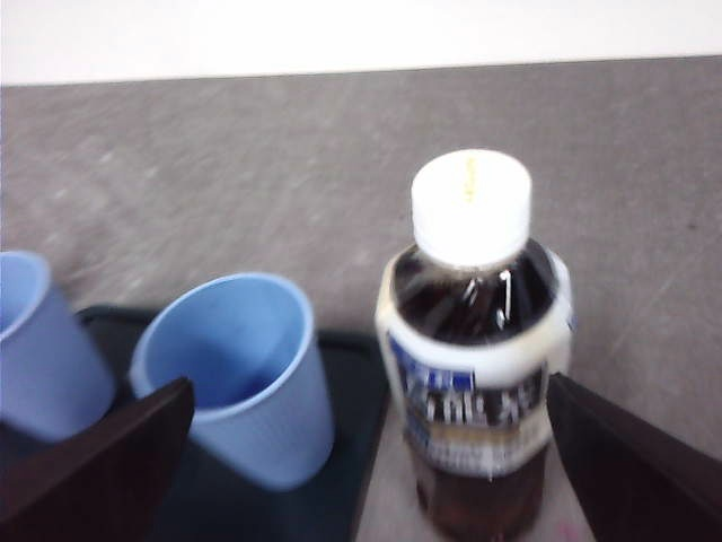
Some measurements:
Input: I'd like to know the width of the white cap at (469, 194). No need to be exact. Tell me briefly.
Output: 30 mm, roughly.
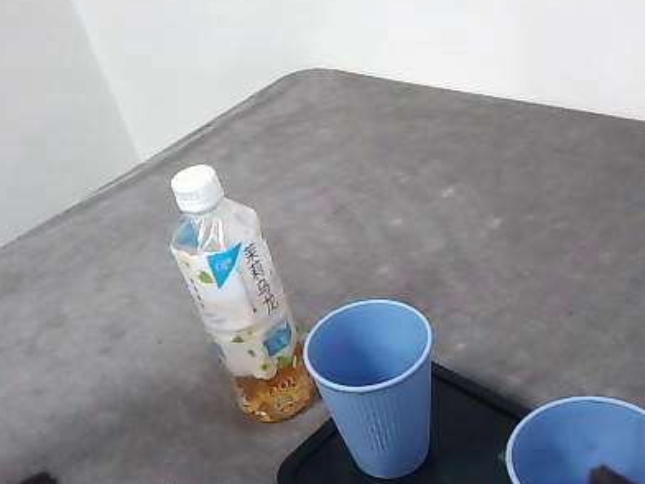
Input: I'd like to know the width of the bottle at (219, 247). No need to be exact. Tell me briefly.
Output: 58 mm, roughly.
